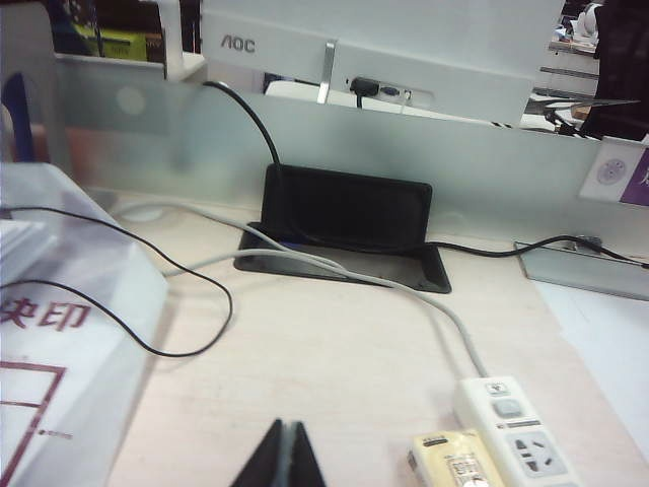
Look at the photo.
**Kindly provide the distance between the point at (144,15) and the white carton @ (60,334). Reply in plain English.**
Close to 624 millimetres.

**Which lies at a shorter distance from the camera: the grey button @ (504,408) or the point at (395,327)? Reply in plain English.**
The grey button @ (504,408) is closest.

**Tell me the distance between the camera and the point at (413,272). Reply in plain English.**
It's 580 millimetres away.

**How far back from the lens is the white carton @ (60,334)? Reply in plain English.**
It's roughly 377 millimetres from the lens.

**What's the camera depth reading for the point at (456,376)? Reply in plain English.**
438 millimetres or so.

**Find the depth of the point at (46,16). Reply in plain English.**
Its depth is about 531 millimetres.

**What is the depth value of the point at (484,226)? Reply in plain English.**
676 millimetres or so.

